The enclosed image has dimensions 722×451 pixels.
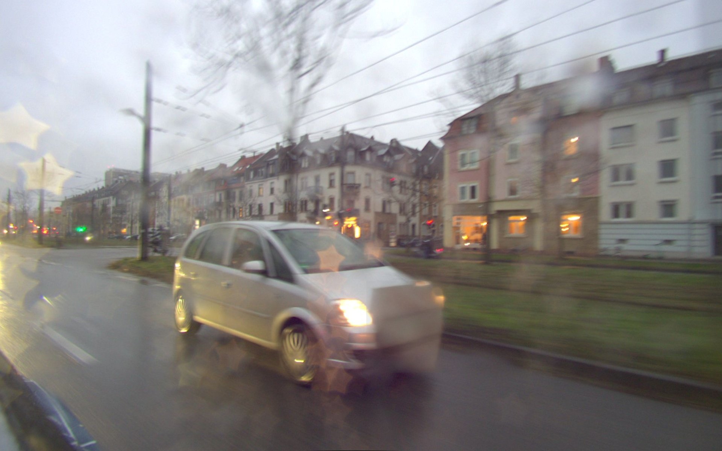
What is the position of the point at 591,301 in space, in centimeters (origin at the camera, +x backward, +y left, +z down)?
(-786, -495, 158)

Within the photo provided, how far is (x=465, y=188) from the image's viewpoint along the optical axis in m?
40.6

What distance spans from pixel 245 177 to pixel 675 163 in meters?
63.2

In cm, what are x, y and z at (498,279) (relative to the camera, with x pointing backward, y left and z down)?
(-1203, -460, 174)

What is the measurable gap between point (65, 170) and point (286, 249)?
1473 inches

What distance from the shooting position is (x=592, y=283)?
11.4 meters

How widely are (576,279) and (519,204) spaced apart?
24809mm

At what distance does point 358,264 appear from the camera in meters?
5.07

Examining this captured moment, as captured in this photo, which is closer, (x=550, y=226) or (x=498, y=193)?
(x=550, y=226)

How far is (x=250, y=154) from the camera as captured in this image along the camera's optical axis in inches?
773

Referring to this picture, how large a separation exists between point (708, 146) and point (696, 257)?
7.97 meters

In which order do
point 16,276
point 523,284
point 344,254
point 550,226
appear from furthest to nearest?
point 550,226 → point 16,276 → point 523,284 → point 344,254

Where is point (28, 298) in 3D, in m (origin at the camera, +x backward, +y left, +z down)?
(-8.58, 7.49, 1.67)

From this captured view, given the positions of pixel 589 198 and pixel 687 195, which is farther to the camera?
pixel 589 198

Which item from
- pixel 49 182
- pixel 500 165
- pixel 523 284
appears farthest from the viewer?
pixel 49 182

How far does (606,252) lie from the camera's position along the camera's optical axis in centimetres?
3157

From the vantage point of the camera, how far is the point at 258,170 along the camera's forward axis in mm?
71596

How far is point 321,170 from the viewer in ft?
185

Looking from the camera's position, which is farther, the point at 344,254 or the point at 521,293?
the point at 521,293

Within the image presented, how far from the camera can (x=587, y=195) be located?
107 ft

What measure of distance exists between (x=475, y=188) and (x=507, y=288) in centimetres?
3184

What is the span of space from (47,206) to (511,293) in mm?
38979

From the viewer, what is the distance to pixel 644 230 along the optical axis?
98.0ft
